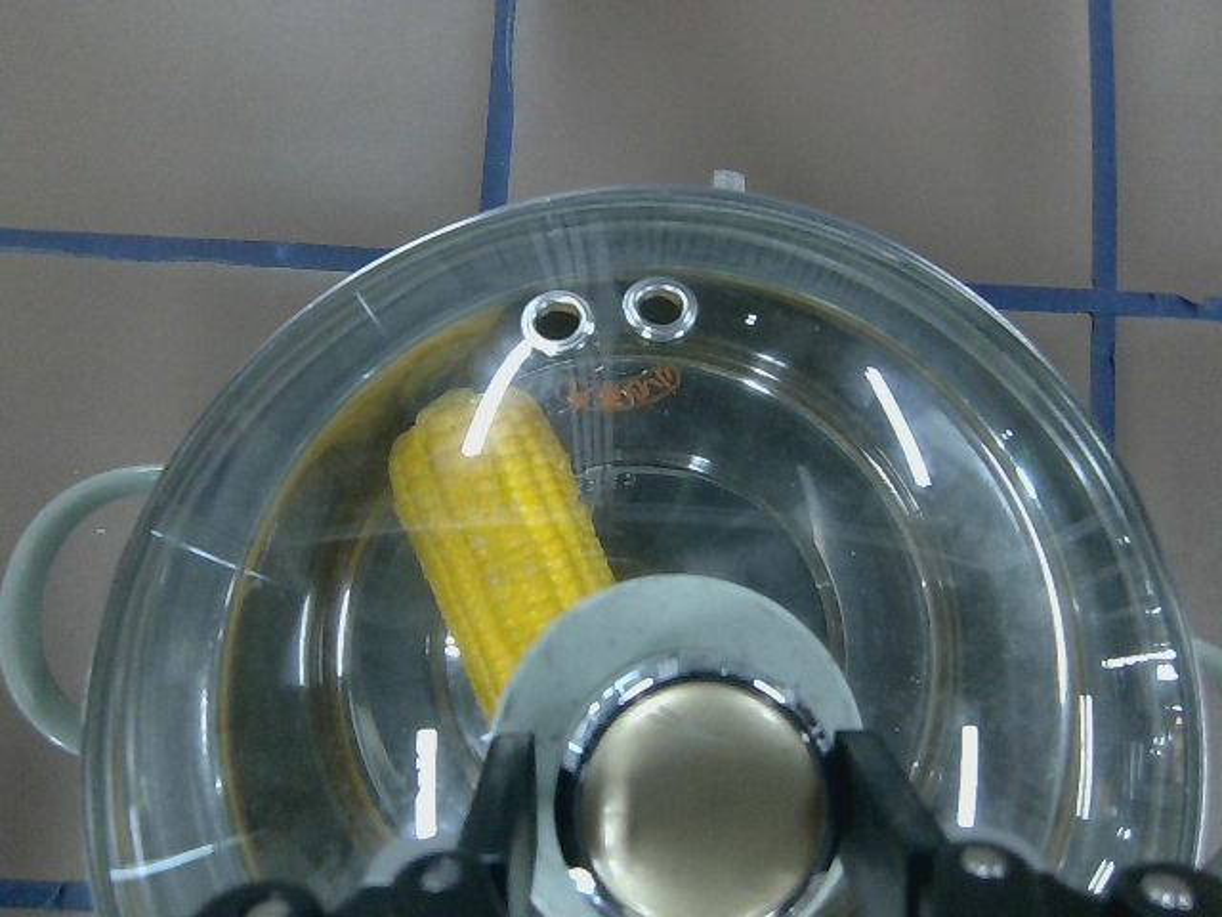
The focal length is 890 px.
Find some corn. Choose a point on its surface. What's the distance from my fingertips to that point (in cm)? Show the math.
Where the fingertips would meet: pixel (680, 778), depth ≈ 16.0 cm
Corn: pixel (499, 526), depth ≈ 23.3 cm
Forward = object depth - fingertip depth = 23.3 - 16.0 = 7.3 cm
Right of the fingertips ≈ -4.2 cm
Down from the fingertips ≈ -4.0 cm
Straight-line distance = √(forward² + right² + down²) = √(7.3² + (-4.2)² + (-4.0)²) = 9.3 cm
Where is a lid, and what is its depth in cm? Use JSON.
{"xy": [739, 438], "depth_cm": 25.8}
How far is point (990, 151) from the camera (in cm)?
35.2
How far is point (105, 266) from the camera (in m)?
0.336
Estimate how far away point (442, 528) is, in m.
0.233
